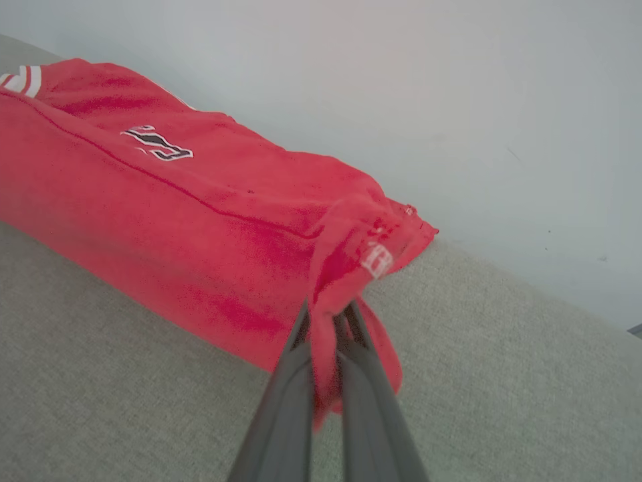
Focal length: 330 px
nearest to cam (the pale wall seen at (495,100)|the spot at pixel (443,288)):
spot at pixel (443,288)
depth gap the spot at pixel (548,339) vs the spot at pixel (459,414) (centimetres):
5.2
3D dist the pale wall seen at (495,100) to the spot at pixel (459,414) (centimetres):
28.5
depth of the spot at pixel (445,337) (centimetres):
24.1
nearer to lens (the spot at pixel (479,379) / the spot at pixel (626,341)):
spot at pixel (479,379)
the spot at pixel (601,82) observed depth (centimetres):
27.7
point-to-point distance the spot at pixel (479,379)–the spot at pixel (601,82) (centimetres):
27.3
